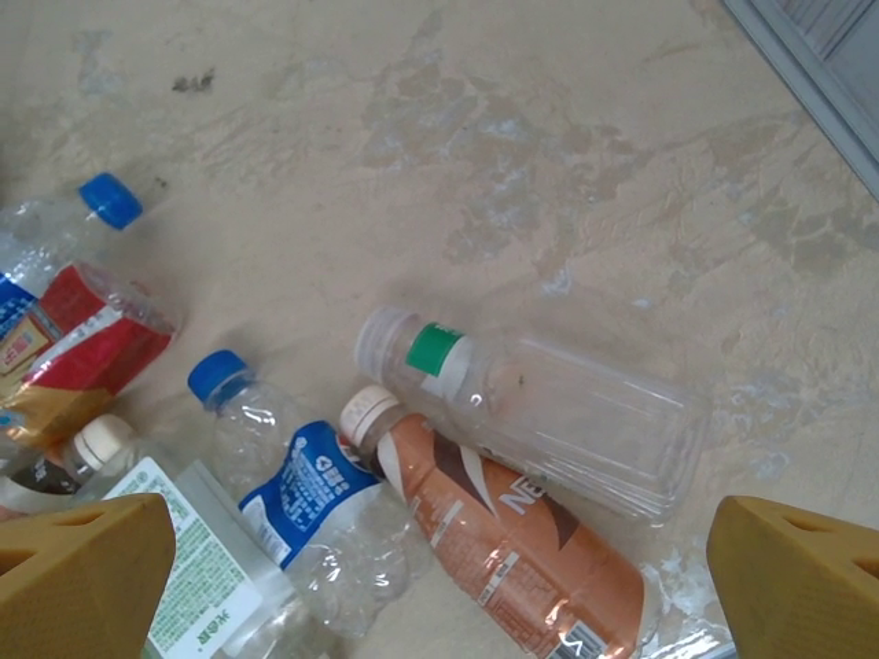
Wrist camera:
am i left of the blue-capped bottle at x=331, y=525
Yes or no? No.
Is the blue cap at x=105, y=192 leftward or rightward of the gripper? left
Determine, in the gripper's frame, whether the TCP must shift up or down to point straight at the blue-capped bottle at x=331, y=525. down
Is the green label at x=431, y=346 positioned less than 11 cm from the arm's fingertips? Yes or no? No.
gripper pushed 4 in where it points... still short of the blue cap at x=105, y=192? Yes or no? Yes.
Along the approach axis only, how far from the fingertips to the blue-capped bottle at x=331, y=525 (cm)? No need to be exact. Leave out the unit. 11
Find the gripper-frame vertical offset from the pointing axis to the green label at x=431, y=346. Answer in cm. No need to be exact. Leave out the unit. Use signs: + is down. 5
